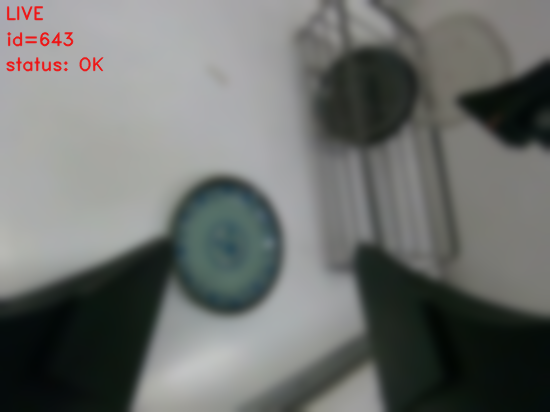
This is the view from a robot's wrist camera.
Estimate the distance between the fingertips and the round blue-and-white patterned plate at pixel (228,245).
approx 23.8 cm
